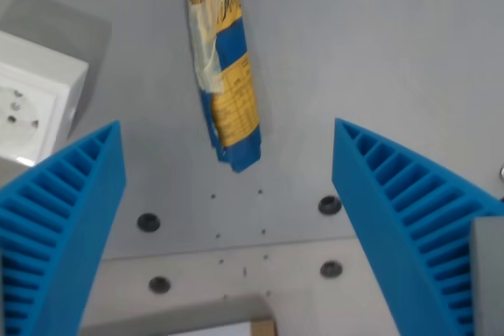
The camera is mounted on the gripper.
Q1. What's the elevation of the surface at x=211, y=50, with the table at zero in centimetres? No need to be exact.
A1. ~3cm

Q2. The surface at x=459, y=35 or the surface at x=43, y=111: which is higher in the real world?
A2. the surface at x=43, y=111

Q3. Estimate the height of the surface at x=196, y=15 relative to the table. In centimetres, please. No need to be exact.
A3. ~3cm

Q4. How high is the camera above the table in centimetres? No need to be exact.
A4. ~35cm

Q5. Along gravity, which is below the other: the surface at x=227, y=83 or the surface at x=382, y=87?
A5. the surface at x=382, y=87

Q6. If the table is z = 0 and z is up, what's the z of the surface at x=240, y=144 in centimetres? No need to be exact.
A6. ~3cm

